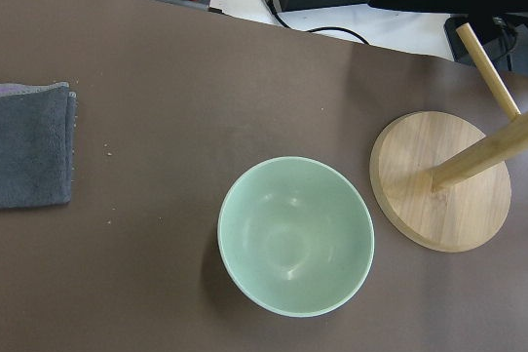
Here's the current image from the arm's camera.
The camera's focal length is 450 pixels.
[request] Getting the pale-green bowl at pixel 295,232 to the wooden stand at pixel 440,180 means moving it which way on screen, right or left? Return JSON.
[reply] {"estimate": "right"}
[request] Please say whether the pale-green bowl at pixel 295,232 is narrow enough for gripper fingers that open to 60 mm. Return JSON.
[reply] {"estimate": false}
